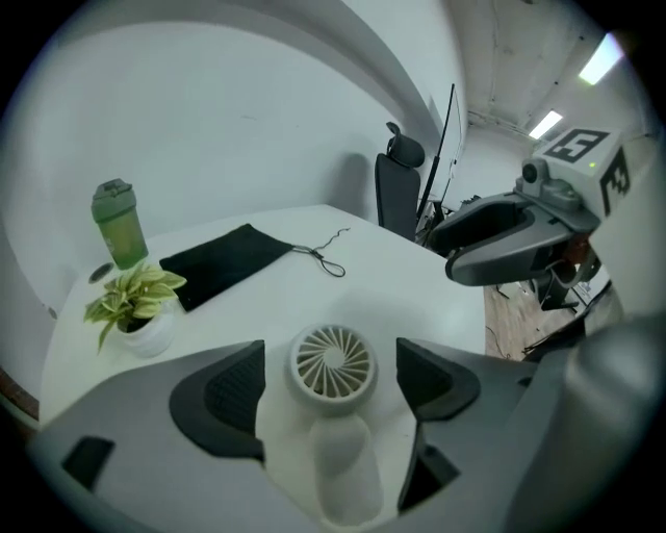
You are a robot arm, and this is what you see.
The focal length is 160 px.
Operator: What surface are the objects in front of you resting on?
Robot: They are on a smooth white table.
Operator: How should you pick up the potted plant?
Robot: Grip the pot gently, not the leaves
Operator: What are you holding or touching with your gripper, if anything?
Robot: Nothing; the jaws are open
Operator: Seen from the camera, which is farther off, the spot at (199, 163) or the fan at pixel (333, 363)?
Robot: The spot at (199, 163).
